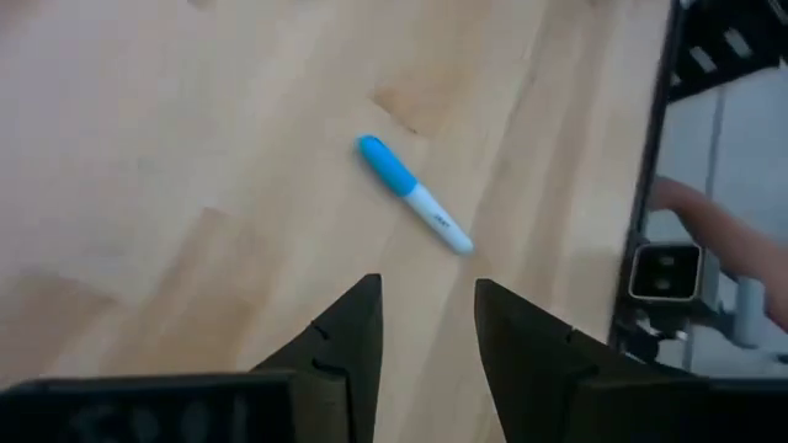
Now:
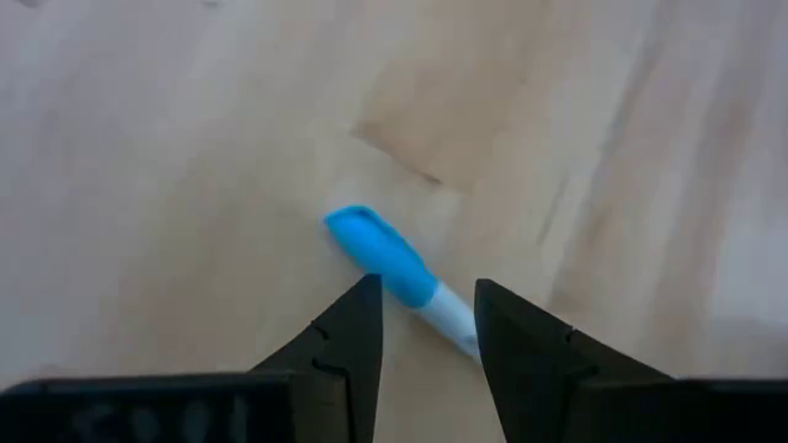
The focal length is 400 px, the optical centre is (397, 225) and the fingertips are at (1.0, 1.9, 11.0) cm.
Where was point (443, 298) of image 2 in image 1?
[420, 192]
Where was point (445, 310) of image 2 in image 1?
[421, 199]
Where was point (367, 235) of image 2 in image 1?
[380, 151]
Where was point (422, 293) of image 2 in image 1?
[409, 187]
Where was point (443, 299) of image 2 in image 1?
[420, 193]
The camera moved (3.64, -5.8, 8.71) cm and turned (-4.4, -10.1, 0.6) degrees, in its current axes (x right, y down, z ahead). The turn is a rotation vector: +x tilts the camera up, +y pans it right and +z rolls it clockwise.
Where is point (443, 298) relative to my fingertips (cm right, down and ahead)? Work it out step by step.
Same point in image 1: (420, 192)
Lens distortion: small
Corrected for the turn = (420, 192) rotated by (4.4, 10.1, -0.6) degrees = (492, 159)
Disparity in y = 159 - 298 = -139 px
Pixels from centre = 159 - 225 = -66 px
Depth = (focal length * move down - pixels from centre * move ahead) / disparity = (400 * (-5.8) - (-66) * 8.71) / (-139) = (-2320 - (-574.86)) / (-139) = -1745.14 / (-139) = 12.6 cm
Right of the camera = (x - centre x) * depth / focal length = (443 - 397) * 12.6 / 400 = 1.4 cm
Down from the camera = (y - centre y) * depth / focal length = (298 - 225) * 12.6 / 400 = 2.3 cm
From the fingertips = (right, down, depth) - fingertips = (1.4, 2.3, 12.6) - (1.0, 1.9, 11.0) = (0.4, 0.4, 1.6) cm
Between the fingers? maybe
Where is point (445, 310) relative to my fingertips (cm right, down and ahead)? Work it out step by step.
Same point in image 1: (421, 199)
Lens distortion: small
Corrected for the turn = (421, 199) rotated by (4.4, 10.1, -0.6) degrees = (493, 166)
Disparity in y = 166 - 310 = -144 px
Pixels from centre = 166 - 225 = -59 px
Depth = (focal length * move down - pixels from centre * move ahead) / disparity = (400 * (-5.8) - (-59) * 8.71) / (-144) = (-2320 - (-513.89)) / (-144) = -1806.11 / (-144) = 12.5 cm
Right of the camera = (x - centre x) * depth / focal length = (445 - 397) * 12.5 / 400 = 1.5 cm
Down from the camera = (y - centre y) * depth / focal length = (310 - 225) * 12.5 / 400 = 2.7 cm
From the fingertips = (right, down, depth) - fingertips = (1.5, 2.7, 12.5) - (1.0, 1.9, 11.0) = (0.5, 0.8, 1.5) cm
Between the fingers? maybe
